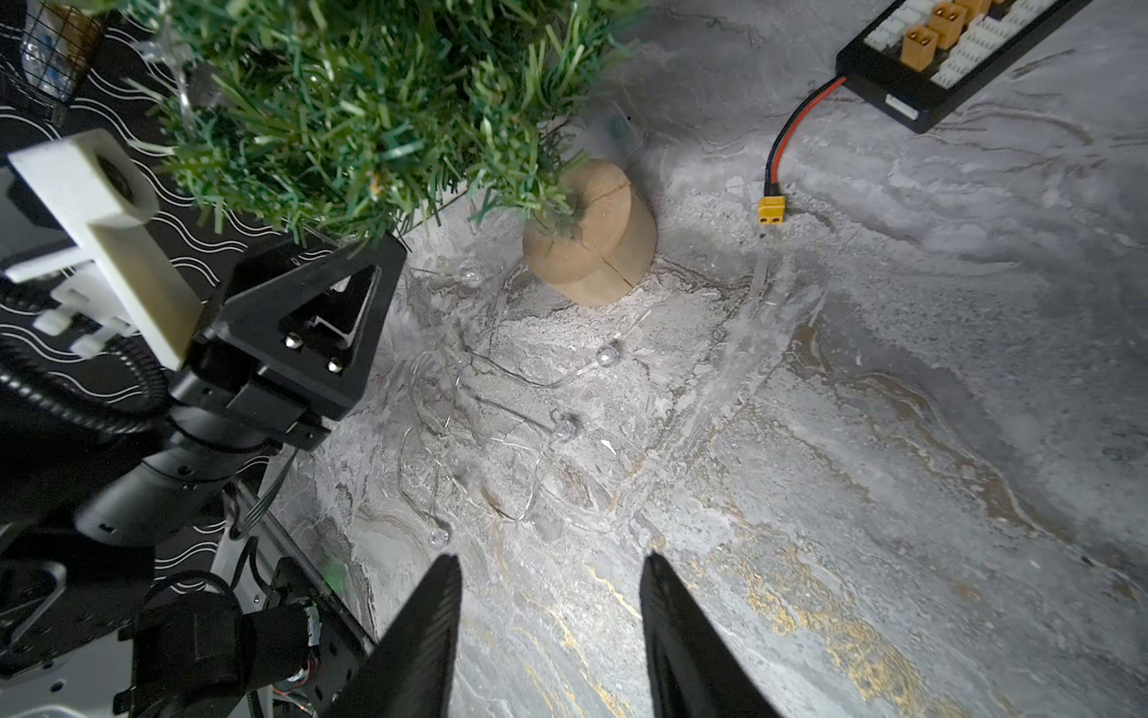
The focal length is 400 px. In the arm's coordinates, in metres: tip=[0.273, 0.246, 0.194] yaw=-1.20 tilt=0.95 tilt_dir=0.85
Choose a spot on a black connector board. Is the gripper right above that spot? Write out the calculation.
Black connector board: pixel (915, 96)
Spot straight below the gripper: (725, 535)
Offset right in the image ~ 0.133 m
Offset up in the image ~ 0.216 m
Image right, in the arm's axes = (cos(yaw), sin(yaw)) = (cos(-1.20), sin(-1.20)) = (0.362, -0.932)
Image up, in the arm's axes = (-sin(yaw), cos(yaw)) = (0.932, 0.362)
Move = offset right * image right + offset up * image up = 0.133 * (0.362, -0.932) + 0.216 * (0.932, 0.362) = (0.249, -0.046) m
Target = tip + move = (0.273, 0.246) + (0.249, -0.046) = (0.522, 0.200) m
Length of the move = sqrt(0.249**2 + (-0.046)**2) = 0.253 m
Lined up (within 0.02 m)? 0.253 >= 0.02, so no
